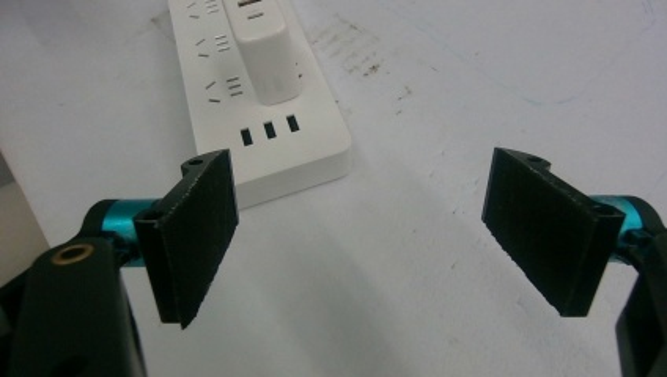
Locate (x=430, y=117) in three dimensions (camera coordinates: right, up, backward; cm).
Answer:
(6.8, 5.0, -23.9)

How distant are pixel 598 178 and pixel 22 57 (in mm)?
432

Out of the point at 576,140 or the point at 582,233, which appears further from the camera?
the point at 576,140

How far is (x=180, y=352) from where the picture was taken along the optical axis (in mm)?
174

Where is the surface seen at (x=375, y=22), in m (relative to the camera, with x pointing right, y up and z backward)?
(0.035, 0.138, -0.285)

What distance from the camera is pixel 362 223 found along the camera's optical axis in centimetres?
20.4

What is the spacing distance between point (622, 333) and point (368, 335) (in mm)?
127

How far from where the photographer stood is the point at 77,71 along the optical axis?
26.5cm

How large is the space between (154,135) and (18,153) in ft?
0.302

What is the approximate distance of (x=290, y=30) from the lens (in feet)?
0.784

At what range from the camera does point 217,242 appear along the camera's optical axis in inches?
3.80

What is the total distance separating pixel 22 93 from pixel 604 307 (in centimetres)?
40.8

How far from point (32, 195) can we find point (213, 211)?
199 millimetres

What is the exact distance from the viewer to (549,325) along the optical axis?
17.7 centimetres

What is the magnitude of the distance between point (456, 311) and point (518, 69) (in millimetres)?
190

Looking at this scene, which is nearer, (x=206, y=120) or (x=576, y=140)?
(x=206, y=120)

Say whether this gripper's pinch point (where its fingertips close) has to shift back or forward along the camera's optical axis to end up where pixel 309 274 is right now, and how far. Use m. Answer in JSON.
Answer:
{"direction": "forward", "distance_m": 0.079}

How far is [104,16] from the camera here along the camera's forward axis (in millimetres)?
294

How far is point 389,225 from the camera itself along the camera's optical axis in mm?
203

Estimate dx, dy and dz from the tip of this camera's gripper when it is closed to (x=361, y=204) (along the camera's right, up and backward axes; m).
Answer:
(0.008, -0.004, -0.097)

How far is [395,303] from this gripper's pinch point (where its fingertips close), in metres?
0.093

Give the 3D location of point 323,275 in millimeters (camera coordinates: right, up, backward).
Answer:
(-5, -49, -191)

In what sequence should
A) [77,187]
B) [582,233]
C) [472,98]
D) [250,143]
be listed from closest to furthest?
1. [582,233]
2. [250,143]
3. [77,187]
4. [472,98]

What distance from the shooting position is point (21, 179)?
0.222 meters

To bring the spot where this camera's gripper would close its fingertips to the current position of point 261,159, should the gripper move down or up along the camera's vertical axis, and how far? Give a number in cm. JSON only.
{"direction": "up", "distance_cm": 2.2}

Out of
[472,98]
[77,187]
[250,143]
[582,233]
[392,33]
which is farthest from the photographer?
[392,33]

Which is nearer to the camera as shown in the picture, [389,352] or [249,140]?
[389,352]
